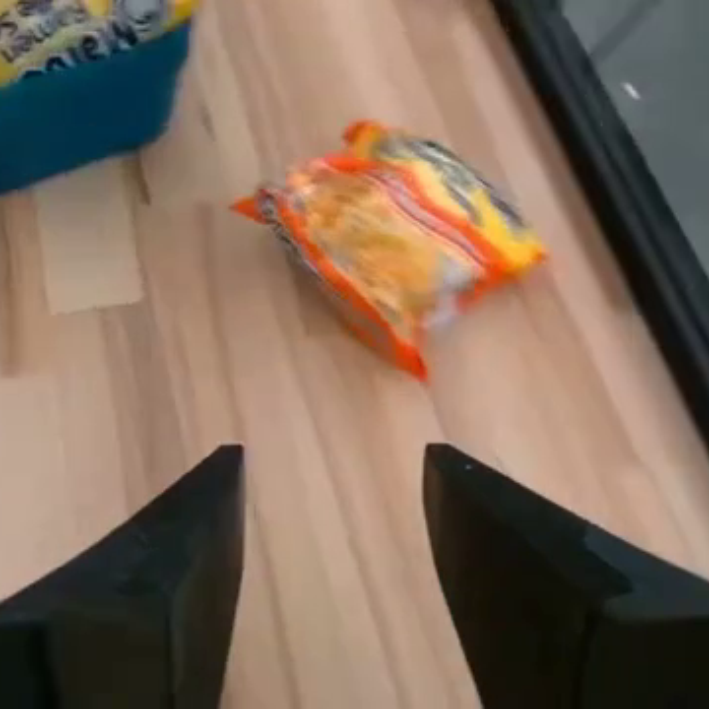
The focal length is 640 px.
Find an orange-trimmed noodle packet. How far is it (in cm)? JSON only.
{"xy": [396, 227], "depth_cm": 28.2}
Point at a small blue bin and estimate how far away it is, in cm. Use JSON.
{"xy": [46, 125], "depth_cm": 27.0}
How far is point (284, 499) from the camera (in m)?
0.265
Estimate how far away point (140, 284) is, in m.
0.294
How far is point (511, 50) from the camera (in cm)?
40.8
